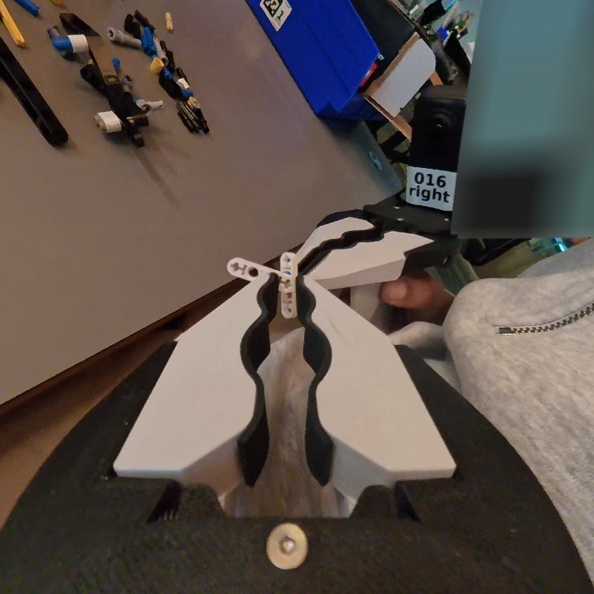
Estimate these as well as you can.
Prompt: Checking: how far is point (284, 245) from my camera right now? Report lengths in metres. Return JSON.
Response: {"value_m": 0.290}

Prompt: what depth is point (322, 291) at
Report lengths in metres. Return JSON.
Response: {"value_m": 0.120}

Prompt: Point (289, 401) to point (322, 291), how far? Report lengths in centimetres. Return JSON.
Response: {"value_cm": 8.2}

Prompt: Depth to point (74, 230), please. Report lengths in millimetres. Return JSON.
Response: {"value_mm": 167}

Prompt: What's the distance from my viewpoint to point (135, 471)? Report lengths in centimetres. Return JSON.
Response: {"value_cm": 6.2}

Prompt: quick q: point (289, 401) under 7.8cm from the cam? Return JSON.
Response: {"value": false}

